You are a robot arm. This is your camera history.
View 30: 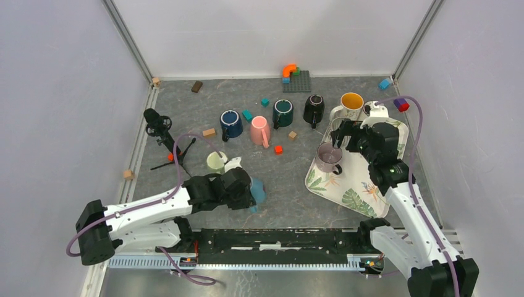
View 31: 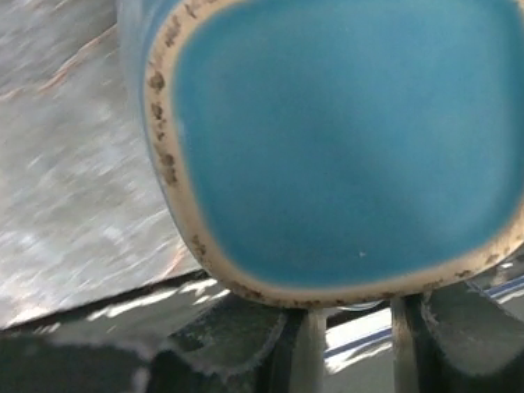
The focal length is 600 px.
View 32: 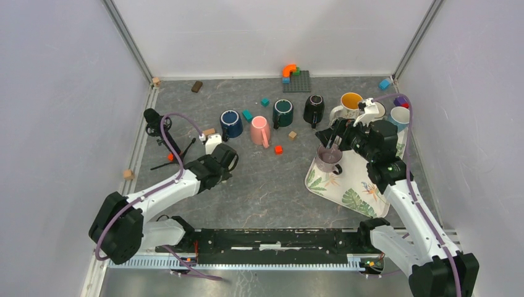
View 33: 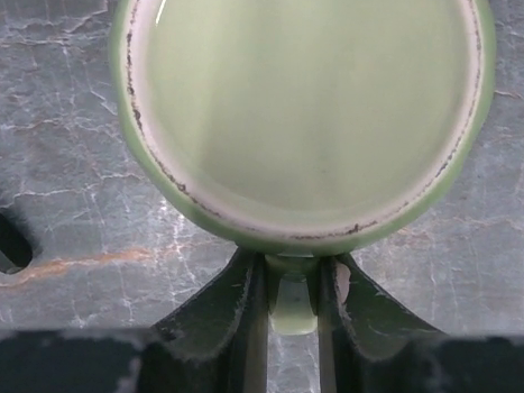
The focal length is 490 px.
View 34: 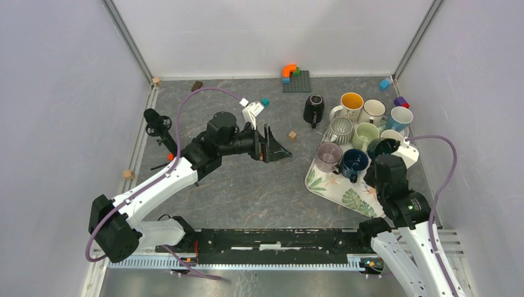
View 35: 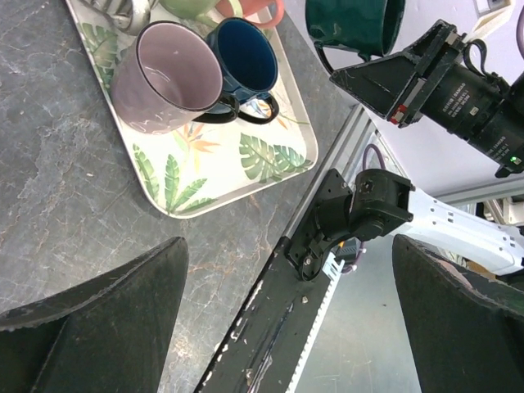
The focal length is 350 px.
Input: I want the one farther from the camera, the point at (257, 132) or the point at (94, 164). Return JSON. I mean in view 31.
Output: {"value": "point at (94, 164)"}
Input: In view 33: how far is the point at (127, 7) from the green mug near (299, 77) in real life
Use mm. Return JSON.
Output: {"value_mm": 36}
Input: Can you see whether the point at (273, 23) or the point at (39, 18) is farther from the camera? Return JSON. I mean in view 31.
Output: {"value": "point at (39, 18)"}
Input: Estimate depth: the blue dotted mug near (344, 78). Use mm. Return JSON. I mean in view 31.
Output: {"value_mm": 74}
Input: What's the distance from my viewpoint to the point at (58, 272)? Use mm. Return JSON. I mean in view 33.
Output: {"value_mm": 200}
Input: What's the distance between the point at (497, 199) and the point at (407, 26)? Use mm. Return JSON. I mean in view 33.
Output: {"value_mm": 122}
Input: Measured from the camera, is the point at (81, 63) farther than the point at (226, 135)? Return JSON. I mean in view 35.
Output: {"value": false}
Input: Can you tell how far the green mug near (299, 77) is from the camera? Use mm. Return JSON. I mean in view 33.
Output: {"value_mm": 93}
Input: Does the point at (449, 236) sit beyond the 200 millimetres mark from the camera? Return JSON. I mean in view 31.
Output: {"value": false}
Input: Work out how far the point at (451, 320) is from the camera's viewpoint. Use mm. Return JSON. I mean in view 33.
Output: {"value_mm": 199}
